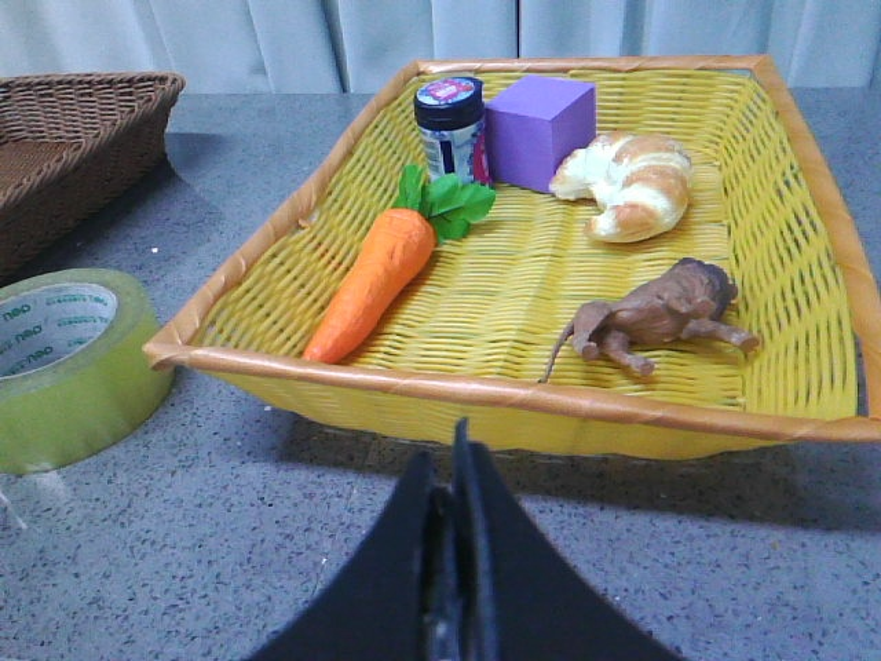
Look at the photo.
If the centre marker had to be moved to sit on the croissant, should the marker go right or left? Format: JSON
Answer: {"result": "right"}
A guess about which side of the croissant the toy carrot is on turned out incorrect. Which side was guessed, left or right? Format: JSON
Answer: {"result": "right"}
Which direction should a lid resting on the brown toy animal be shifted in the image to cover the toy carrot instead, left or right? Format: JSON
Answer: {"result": "left"}
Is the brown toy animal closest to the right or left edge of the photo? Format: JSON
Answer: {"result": "right"}
